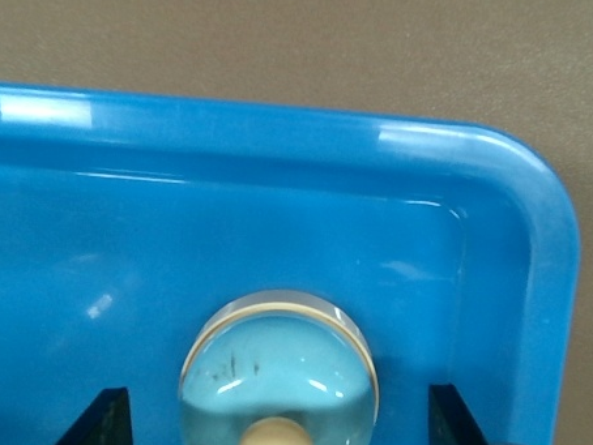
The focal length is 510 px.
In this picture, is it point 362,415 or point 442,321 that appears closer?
point 362,415

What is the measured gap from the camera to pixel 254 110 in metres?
0.131

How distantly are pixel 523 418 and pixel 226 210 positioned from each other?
0.110 meters

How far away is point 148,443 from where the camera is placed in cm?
18.0

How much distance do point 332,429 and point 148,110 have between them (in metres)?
0.100

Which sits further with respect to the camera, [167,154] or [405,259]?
[405,259]

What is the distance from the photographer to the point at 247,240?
0.168 metres

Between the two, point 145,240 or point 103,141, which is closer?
point 103,141

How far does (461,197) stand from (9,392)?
16.5 centimetres

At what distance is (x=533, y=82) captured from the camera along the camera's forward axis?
0.162 metres

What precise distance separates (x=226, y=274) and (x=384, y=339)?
5.8 cm

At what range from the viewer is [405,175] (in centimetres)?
14.0

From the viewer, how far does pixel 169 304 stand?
0.172 metres

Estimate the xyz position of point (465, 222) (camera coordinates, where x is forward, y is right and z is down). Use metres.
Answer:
(0.161, 0.054, 0.000)

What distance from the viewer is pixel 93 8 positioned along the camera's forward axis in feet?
0.534

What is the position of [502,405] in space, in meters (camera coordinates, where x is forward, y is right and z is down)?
(0.149, 0.061, 0.054)

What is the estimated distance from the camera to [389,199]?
163 mm
